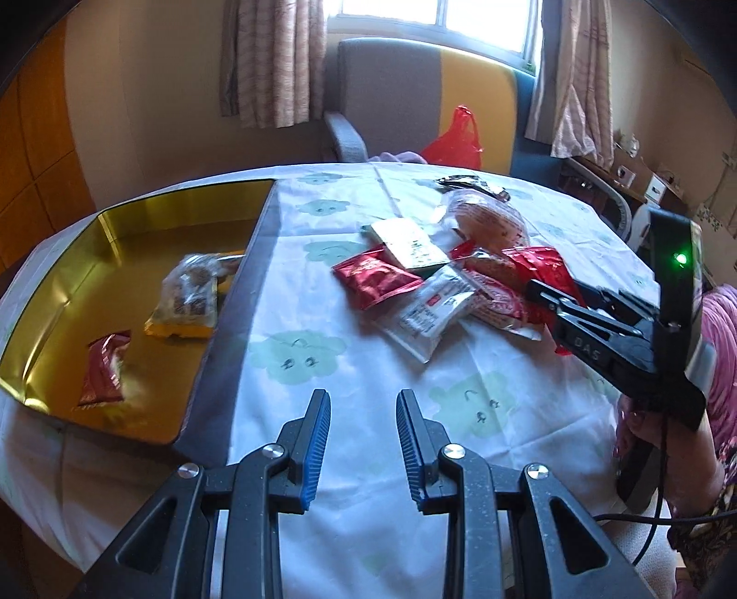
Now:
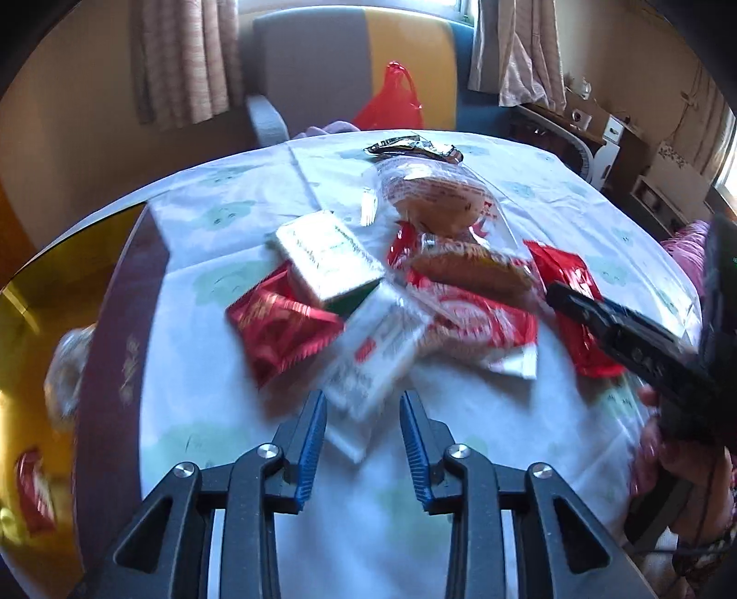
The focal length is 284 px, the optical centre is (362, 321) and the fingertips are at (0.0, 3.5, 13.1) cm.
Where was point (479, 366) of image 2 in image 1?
[503, 330]
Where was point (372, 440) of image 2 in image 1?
[433, 355]
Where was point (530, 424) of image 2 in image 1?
[536, 374]
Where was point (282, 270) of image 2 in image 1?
[379, 248]
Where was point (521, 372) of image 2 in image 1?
[531, 337]
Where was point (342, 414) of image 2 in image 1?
[416, 334]
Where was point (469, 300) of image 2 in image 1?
[500, 287]
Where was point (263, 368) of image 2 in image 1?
[367, 298]
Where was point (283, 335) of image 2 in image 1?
[382, 282]
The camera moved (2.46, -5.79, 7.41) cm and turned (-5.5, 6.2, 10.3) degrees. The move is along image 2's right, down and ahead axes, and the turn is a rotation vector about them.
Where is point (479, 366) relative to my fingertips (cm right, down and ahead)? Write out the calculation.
In image 1: (503, 330)
Lens distortion: small
With the camera's turn undone = (503, 330) rotated by (5.5, -6.2, -10.3) degrees = (464, 281)
Parallax in y = 281 - 366 = -85 px
Pixels from centre = 281 - 321 = -40 px
Depth = (focal length * move down - pixels from centre * move ahead) / parallax = (284 * (-5.79) - (-40) * 7.41) / (-85) = (-1644.36 - (-296.4)) / (-85) = -1347.96 / (-85) = 15.9 cm
Right of the camera: about 7.0 cm
Down from the camera: about 2.7 cm
Offset = (right, down, depth) - fingertips = (7.0, 2.7, 15.9) - (0.0, 3.5, 13.1) = (7.0, -0.8, 2.8) cm
If I closed now, would that point be between the fingertips? no
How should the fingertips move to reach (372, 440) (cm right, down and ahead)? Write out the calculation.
In image 1: (433, 355)
Lens distortion: small
With the camera's turn undone = (433, 355) rotated by (5.5, -6.2, -10.3) degrees = (403, 317)
Parallax in y = 317 - 440 = -123 px
Pixels from centre = 317 - 321 = -4 px
Depth = (focal length * move down - pixels from centre * move ahead) / parallax = (284 * (-5.79) - (-4) * 7.41) / (-123) = (-1644.36 - (-29.64)) / (-123) = -1614.72 / (-123) = 13.1 cm
Right of the camera: about 0.5 cm
Down from the camera: about 5.9 cm
Offset = (right, down, depth) - fingertips = (0.5, 5.9, 13.1) - (0.0, 3.5, 13.1) = (0.5, 2.4, 0.0) cm
If I closed now, would that point be between the fingertips? no
